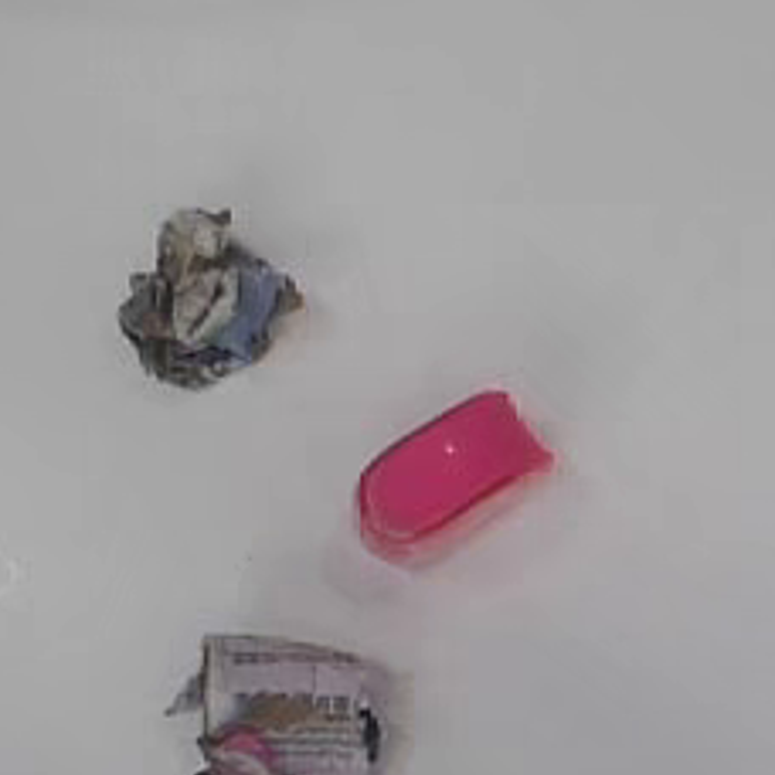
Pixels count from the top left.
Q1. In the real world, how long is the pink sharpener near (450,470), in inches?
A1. I'd say 1.5 inches.

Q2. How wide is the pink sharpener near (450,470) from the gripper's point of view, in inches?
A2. Somewhere near 0.8 inches.

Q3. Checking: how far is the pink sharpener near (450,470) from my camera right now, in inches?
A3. Maybe 12.3 inches.

